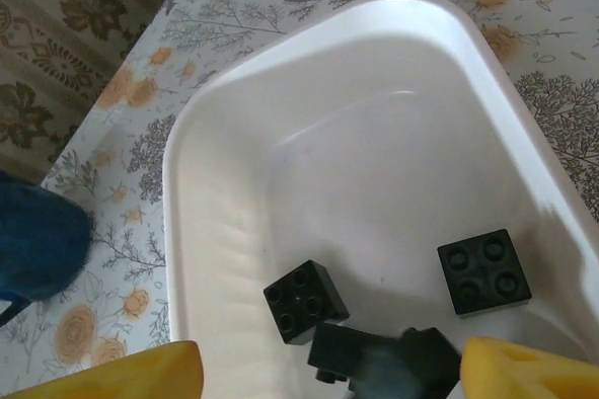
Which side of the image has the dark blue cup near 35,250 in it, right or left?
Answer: Left.
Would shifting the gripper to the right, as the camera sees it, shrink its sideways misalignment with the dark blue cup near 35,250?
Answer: No.
